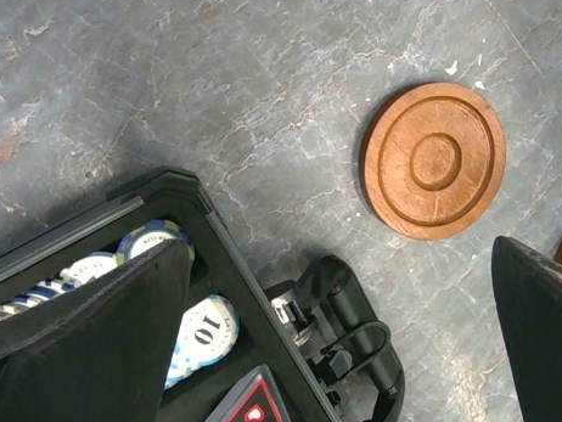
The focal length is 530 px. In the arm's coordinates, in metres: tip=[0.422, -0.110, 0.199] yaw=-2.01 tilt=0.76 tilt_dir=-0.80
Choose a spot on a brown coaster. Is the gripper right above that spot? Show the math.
Brown coaster: pixel (433, 142)
Going straight down, the gripper lands at: (243, 161)
Offset right in the picture ~ 0.129 m
Offset up in the picture ~ 0.006 m
Picture right, in the arm's axes = (cos(yaw), sin(yaw)) = (cos(-2.01), sin(-2.01)) = (-0.425, -0.905)
Picture up, in the arm's axes = (-sin(yaw), cos(yaw)) = (0.905, -0.425)
Move = offset right * picture right + offset up * picture up = 0.129 * (-0.425, -0.905) + 0.006 * (0.905, -0.425) = (-0.049, -0.119) m
Goal = tip + move = (0.422, -0.110) + (-0.049, -0.119) = (0.373, -0.229) m
Distance to move = sqrt((-0.049)**2 + (-0.119)**2) = 0.129 m
Lined up (within 0.02 m)? 0.129 >= 0.02, so no
